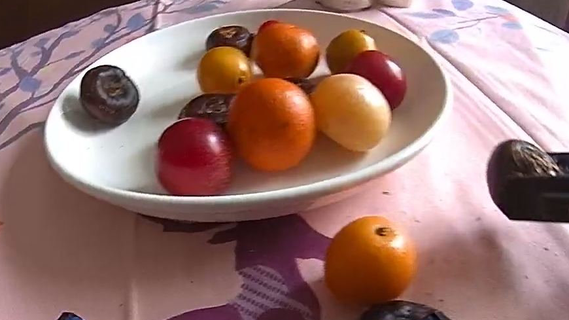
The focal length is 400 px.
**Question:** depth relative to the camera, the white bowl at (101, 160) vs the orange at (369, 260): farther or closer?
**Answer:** farther

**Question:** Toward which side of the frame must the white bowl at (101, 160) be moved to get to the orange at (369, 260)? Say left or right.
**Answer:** right

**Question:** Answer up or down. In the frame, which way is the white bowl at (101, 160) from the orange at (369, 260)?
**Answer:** up

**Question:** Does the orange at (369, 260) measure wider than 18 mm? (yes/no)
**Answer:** Yes.

